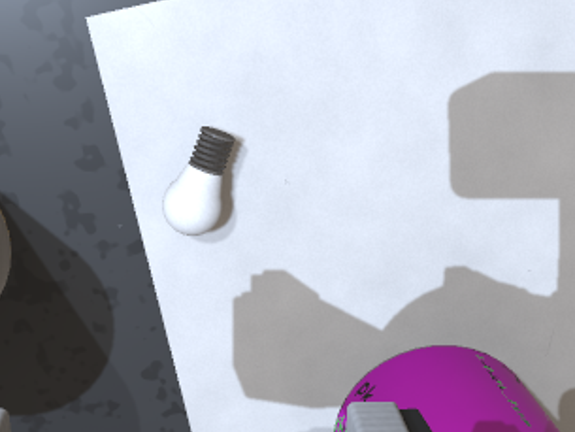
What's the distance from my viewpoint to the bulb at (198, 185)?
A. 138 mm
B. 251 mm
B
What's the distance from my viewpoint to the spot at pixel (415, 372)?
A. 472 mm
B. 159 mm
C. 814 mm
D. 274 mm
D
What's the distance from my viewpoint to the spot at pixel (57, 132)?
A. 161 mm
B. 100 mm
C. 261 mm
C
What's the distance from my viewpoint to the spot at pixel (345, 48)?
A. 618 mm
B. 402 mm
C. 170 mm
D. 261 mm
D
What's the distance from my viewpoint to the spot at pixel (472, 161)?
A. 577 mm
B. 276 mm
B
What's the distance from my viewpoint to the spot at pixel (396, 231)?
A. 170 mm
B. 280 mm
B
